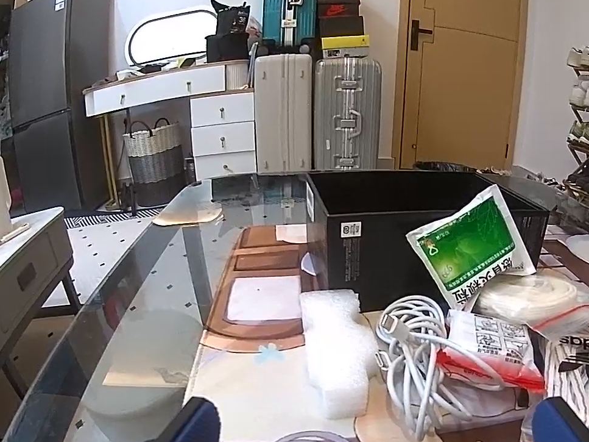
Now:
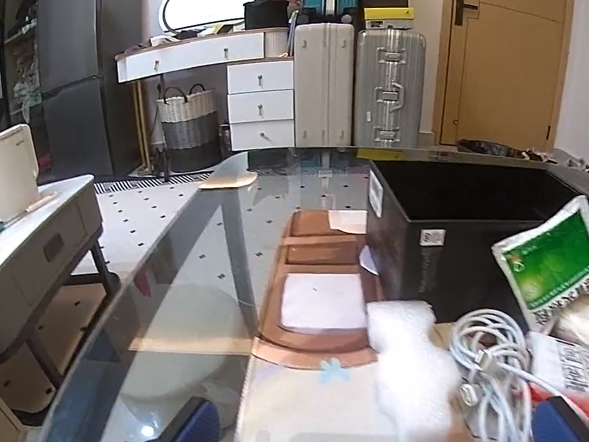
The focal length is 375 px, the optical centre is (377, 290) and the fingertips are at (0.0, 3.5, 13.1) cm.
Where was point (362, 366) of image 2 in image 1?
[296, 348]
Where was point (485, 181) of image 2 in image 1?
[408, 183]
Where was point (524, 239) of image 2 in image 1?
[437, 226]
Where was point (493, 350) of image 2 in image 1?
[409, 323]
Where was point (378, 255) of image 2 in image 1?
[315, 257]
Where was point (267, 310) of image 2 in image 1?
[215, 308]
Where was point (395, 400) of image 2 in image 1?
[318, 370]
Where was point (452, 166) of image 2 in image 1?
[381, 172]
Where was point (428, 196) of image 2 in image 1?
[351, 196]
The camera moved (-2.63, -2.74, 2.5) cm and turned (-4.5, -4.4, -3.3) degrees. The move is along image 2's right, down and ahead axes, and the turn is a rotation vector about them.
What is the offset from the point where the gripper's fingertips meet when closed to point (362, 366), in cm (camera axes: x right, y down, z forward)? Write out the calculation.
In image 1: (296, 348)
Lens distortion: small
Corrected for the turn = (296, 348) rotated by (4.5, 4.4, 3.3) degrees = (324, 314)
Parallax in y = 314 - 366 = -52 px
Pixels from centre = 314 - 290 = 24 px
Depth = (focal length * move down - pixels from centre * move ahead) / parallax = (375 * (-2.74) - 24 * 2.5) / (-52) = (-1027.5 - 60) / (-52) = -1087.5 / (-52) = 20.9 cm
Right of the camera = (x - centre x) * depth / focal length = (362 - 377) * 20.9 / 375 = -0.8 cm
Down from the camera = (y - centre y) * depth / focal length = (366 - 290) * 20.9 / 375 = 4.2 cm
From the fingertips = (right, down, depth) - fingertips = (-0.8, 4.2, 20.9) - (0.0, 3.5, 13.1) = (-0.8, 0.7, 7.8) cm
Between the fingers? no
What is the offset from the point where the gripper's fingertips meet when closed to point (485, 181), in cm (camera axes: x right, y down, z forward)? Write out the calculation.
In image 1: (408, 183)
Lens distortion: too large to triangulate
Depth ≈ 31.1 cm
Right of the camera ≈ 9.5 cm
Down from the camera ≈ -9.6 cm
From the fingertips = (right, down, depth) - fingertips = (9.5, -9.6, 31.1) - (0.0, 3.5, 13.1) = (9.5, -13.1, 18.0) cm
Between the fingers? no
